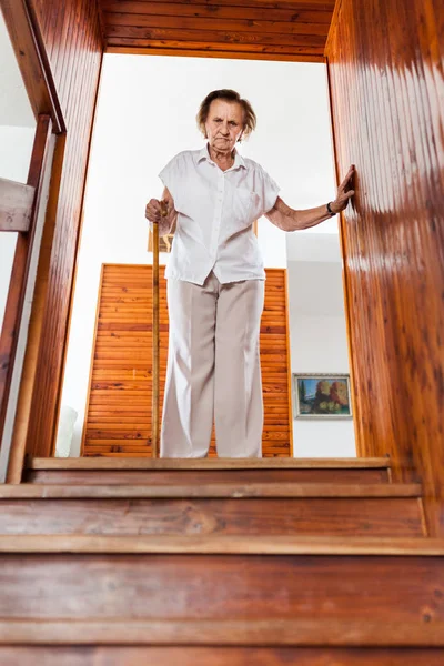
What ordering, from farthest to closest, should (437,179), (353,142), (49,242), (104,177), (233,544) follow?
(104,177) → (353,142) → (49,242) → (437,179) → (233,544)

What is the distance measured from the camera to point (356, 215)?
2.30 meters

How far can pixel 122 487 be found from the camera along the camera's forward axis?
141 centimetres

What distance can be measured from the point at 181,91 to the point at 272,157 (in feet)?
3.70

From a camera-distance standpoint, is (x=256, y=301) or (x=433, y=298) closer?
(x=433, y=298)

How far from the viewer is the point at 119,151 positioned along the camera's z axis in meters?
5.33

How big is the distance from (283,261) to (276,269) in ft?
0.43

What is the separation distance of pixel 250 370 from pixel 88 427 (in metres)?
2.93

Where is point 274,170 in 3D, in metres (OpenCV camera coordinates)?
(0.50, -1.54, 5.63)

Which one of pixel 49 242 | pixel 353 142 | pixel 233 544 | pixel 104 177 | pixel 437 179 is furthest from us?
pixel 104 177

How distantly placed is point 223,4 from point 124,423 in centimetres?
316

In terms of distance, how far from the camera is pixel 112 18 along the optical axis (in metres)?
3.04

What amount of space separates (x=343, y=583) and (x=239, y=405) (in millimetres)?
1202

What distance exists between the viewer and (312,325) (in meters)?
8.38

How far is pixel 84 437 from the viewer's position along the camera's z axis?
483 centimetres

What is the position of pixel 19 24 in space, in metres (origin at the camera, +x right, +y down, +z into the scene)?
(-0.59, -0.89, 1.71)

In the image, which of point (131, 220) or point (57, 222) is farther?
point (131, 220)

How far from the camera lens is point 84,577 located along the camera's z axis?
105cm

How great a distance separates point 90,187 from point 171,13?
110 inches

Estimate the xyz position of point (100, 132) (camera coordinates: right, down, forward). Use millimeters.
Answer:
(-1049, -1728, 5117)

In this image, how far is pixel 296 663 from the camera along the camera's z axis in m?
0.90

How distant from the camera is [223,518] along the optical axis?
139 centimetres
